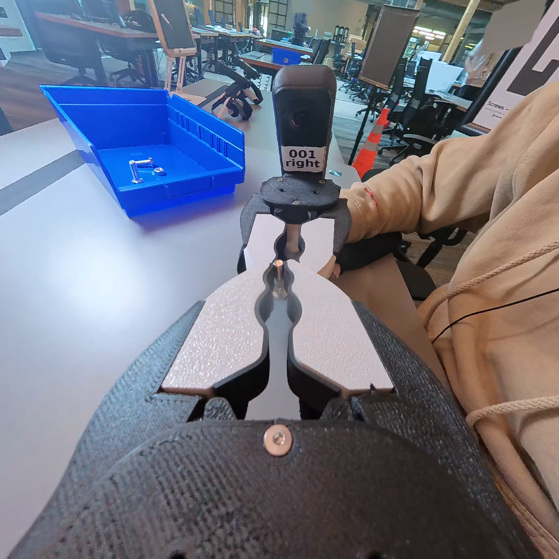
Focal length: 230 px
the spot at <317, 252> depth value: 17.3 centimetres
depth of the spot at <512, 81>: 49.3 centimetres
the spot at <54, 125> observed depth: 54.0 centimetres
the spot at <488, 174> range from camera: 28.6 centimetres
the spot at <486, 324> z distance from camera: 22.6 centimetres
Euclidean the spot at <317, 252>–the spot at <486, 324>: 19.0 centimetres
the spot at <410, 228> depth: 38.8 centimetres
